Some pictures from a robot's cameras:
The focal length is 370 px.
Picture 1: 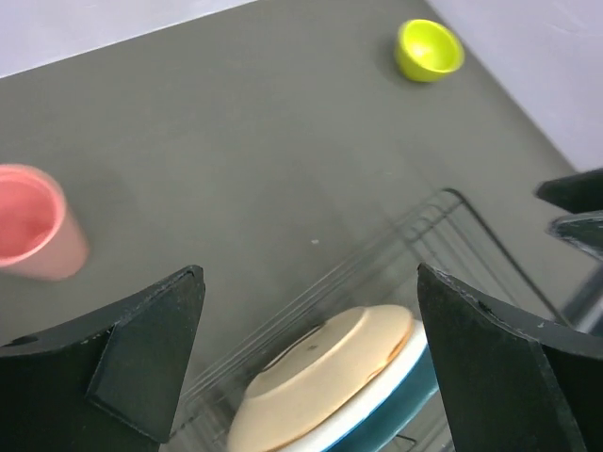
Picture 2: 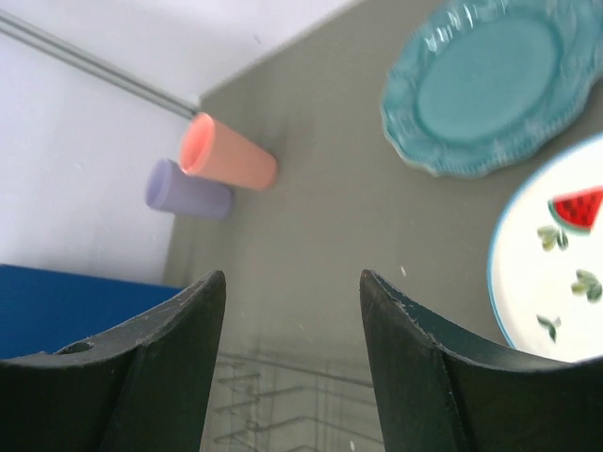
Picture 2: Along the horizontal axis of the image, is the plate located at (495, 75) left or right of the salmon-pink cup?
Right.

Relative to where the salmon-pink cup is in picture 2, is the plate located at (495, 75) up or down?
Up.

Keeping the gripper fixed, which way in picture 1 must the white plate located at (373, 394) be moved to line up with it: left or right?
Left.

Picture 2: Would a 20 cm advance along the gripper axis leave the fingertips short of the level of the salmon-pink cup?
Yes.

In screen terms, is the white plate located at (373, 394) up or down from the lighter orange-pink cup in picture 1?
Down.

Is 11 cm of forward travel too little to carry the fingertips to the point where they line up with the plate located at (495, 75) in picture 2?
Yes.

